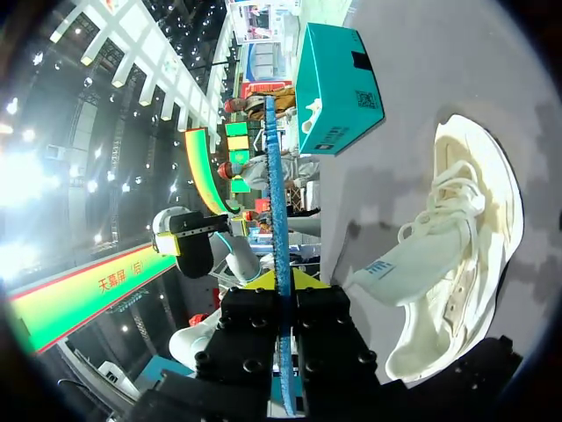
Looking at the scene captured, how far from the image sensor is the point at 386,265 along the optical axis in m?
0.11

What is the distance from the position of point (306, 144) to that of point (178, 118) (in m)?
7.60

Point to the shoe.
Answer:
[461,255]

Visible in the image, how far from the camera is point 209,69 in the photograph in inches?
262.27

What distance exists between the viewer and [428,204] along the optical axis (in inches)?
5.36

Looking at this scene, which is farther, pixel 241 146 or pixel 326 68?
pixel 241 146

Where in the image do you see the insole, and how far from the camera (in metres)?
(278, 221), 0.091 metres

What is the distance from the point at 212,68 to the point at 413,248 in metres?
9.90

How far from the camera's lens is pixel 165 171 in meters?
5.62

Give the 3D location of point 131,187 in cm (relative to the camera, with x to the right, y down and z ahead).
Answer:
(-449.5, -41.7, 407.6)

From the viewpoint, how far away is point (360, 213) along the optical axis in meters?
0.48

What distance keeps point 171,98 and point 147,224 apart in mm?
4614

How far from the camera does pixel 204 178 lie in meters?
7.16

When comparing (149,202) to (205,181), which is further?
(205,181)

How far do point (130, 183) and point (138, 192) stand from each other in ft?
1.38

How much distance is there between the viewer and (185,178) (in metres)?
6.75

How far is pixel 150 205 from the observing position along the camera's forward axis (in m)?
4.93

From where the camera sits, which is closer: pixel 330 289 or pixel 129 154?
pixel 330 289

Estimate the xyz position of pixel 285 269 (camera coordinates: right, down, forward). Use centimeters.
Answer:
(0.0, 3.3, 8.8)
